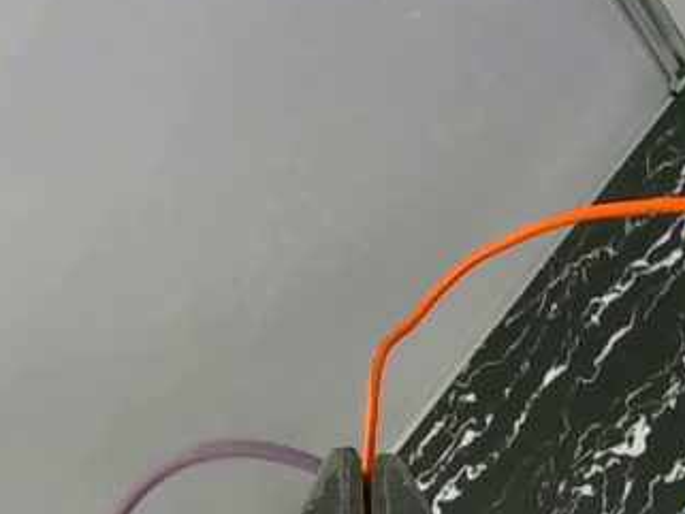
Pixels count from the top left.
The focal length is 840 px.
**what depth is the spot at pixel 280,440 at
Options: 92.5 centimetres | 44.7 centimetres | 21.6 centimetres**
92.5 centimetres

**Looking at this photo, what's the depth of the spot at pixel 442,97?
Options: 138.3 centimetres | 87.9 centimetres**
87.9 centimetres

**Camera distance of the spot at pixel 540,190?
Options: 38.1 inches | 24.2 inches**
38.1 inches

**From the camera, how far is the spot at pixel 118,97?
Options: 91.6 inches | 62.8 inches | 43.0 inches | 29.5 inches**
29.5 inches

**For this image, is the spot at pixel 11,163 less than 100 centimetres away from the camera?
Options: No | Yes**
Yes

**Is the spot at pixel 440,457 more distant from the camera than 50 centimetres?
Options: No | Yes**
Yes

